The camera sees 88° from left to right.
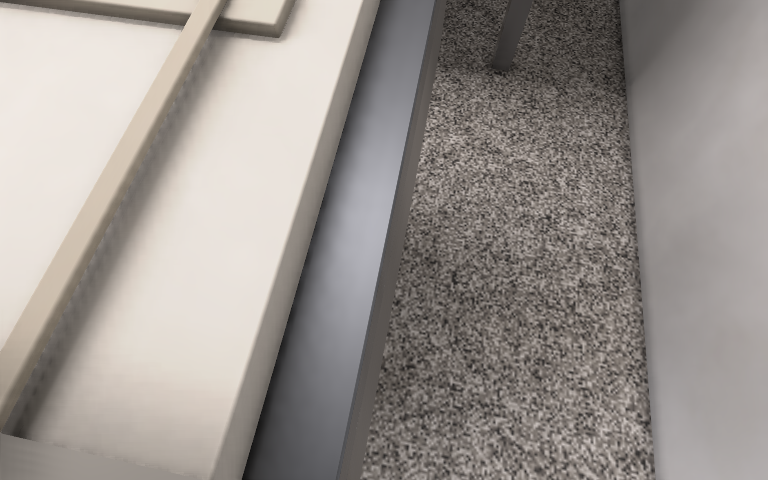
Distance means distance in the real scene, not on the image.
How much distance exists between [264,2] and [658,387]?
108.5 centimetres

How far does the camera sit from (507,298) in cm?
105.1

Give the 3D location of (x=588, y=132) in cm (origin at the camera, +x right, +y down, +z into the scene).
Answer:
(64.9, -34.1, 127.1)

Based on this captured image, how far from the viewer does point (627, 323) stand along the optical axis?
1022mm

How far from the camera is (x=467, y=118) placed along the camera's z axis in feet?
4.258

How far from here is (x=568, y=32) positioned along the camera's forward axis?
1.457 meters

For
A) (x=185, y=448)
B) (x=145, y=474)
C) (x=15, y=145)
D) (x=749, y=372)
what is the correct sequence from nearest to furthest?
(x=145, y=474)
(x=185, y=448)
(x=15, y=145)
(x=749, y=372)

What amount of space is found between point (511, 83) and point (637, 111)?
0.394 metres

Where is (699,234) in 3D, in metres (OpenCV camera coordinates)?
(0.687, -0.012, 0.872)

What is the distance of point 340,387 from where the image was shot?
0.753 feet

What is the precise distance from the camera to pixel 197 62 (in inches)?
10.78

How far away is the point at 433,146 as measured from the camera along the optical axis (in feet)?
4.112

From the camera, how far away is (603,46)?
1427mm

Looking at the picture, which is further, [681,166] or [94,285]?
[681,166]

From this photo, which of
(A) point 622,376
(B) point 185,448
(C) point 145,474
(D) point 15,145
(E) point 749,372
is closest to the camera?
(C) point 145,474

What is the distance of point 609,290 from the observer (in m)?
1.058

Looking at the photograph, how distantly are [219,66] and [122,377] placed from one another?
20.1 centimetres

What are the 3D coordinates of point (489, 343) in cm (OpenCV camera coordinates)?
(26.4, 25.9, 100.4)

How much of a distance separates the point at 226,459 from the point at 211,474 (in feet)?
0.037

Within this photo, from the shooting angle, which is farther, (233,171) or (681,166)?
(681,166)

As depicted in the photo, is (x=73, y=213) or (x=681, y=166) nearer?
(x=73, y=213)

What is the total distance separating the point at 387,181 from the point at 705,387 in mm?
865

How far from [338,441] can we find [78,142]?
0.237 meters
